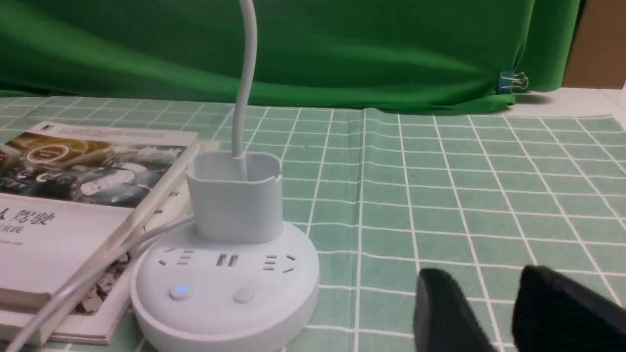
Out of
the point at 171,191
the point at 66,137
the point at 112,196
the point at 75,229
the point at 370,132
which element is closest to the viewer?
the point at 75,229

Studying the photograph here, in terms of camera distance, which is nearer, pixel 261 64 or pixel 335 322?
pixel 335 322

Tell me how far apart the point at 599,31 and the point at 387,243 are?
514mm

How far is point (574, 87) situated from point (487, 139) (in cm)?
25.8

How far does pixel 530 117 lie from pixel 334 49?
0.945 ft

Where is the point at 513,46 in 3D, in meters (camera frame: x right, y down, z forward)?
(0.260, -0.187, 0.606)

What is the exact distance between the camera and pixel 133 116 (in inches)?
23.99

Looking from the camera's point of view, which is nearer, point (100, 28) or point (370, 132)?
point (370, 132)

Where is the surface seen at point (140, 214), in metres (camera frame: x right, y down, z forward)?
(-0.153, 0.026, 0.375)

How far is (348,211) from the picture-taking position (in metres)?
0.427

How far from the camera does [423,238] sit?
394 millimetres

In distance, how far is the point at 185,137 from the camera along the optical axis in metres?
0.478

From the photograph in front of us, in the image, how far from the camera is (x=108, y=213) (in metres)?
0.362

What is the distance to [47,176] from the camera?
0.411m

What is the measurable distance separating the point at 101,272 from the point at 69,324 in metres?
0.042

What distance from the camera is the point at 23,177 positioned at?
0.408 metres

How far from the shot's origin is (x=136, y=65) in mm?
650

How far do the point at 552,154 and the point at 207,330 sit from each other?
0.443 metres

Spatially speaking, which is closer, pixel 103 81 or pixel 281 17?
pixel 281 17

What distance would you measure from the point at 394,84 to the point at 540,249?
33.8cm

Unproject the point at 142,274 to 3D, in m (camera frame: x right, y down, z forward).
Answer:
(-0.126, 0.063, 0.313)

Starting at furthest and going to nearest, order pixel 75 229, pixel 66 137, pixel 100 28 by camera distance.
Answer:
pixel 100 28
pixel 66 137
pixel 75 229

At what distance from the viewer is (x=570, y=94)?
2.269ft
